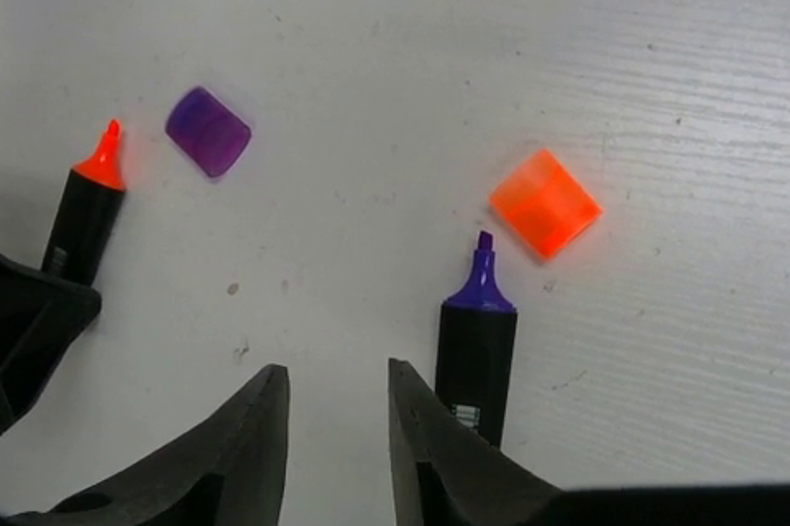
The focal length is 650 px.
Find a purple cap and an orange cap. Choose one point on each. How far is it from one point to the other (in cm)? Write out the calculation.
Purple cap: pixel (202, 127), depth ≈ 26.7 cm
Orange cap: pixel (546, 206), depth ≈ 22.4 cm
Offset across the image ≈ 13.4 cm
Depth offset = 26.7 - 22.4 = 4.3 cm
Straight-line distance = sqrt(offset across the image^2 + depth offset^2) = sqrt(13.4^2 + 4.3^2) = 14.1 cm
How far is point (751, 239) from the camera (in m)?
0.214
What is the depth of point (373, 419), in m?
0.256
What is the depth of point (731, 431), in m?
0.215
